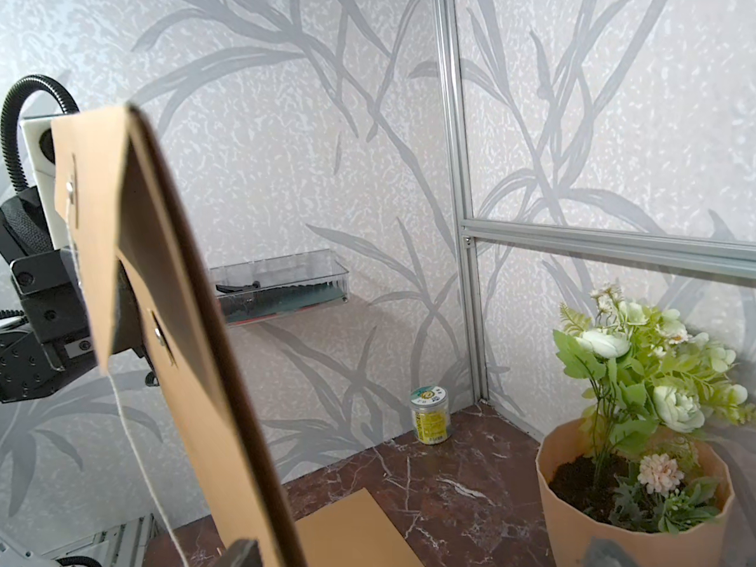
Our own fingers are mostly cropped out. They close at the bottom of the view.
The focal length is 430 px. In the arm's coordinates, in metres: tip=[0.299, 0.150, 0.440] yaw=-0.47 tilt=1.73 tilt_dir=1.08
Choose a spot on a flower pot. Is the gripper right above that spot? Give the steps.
Flower pot: at (681, 559)
Spot straight below the gripper: below the picture
Error right in the picture: about 0.213 m
Error up in the picture: about 0.250 m
Picture right, in the arm's axes = (cos(yaw), sin(yaw)) = (cos(-0.47), sin(-0.47)) = (0.892, -0.453)
Picture up, in the arm's axes = (-sin(yaw), cos(yaw)) = (0.453, 0.892)
Move = error right * picture right + error up * picture up = 0.213 * (0.892, -0.453) + 0.250 * (0.453, 0.892) = (0.303, 0.127) m
Goal = tip + move = (0.299, 0.150) + (0.303, 0.127) = (0.602, 0.277) m
Distance to move = sqrt(0.303^2 + 0.127^2) = 0.329 m
Lined up (within 0.02 m)? 0.329 >= 0.02, so no
